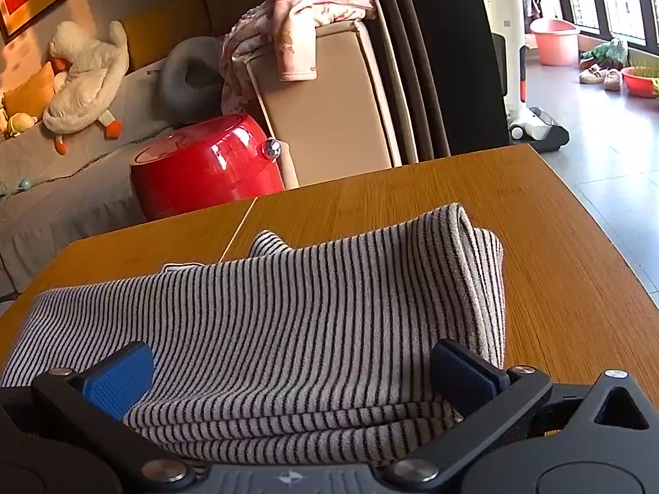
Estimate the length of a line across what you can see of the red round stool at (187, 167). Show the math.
True span ≈ 25.7 cm
Opposite edges: (130, 181), (279, 147)
Span in pixels = √((279 − 130)² + (181 − 147)²) = 153 px
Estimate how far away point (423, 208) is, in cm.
30.3
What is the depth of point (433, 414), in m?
0.124
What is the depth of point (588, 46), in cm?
240.8
